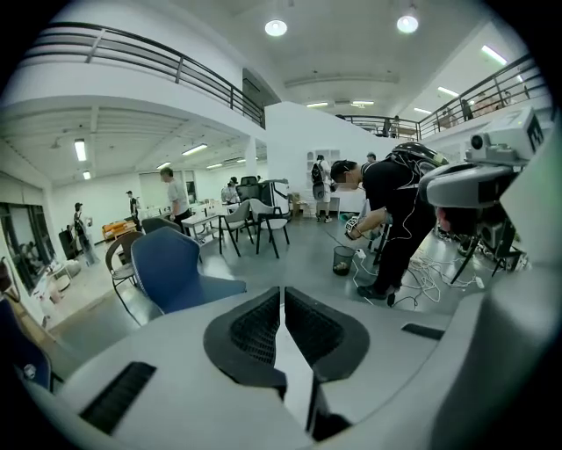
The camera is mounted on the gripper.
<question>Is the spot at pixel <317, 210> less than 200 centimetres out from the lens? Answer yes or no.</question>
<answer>No</answer>
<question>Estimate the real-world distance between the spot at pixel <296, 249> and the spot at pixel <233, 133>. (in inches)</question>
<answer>Approximately 135.7 inches</answer>
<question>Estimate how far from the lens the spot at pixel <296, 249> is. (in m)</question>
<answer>Approximately 2.256 metres</answer>
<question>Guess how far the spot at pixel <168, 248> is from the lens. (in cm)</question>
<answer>Approximately 68.2 centimetres</answer>
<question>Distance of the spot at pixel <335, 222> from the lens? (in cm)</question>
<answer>Approximately 349.1 centimetres</answer>
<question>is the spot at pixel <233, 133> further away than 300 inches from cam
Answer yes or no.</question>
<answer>No</answer>
